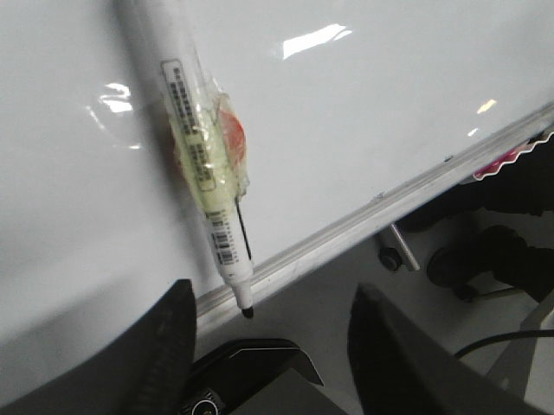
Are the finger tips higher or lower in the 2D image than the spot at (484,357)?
In the 2D image, the finger tips appear higher than the spot at (484,357).
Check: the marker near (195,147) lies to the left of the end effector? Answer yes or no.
Yes
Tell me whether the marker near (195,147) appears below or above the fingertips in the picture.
In the picture, the marker near (195,147) is above the fingertips.
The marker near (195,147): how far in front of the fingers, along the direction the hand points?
Estimated 0.050 m.
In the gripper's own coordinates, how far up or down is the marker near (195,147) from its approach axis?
Move the gripper 0.033 m up.
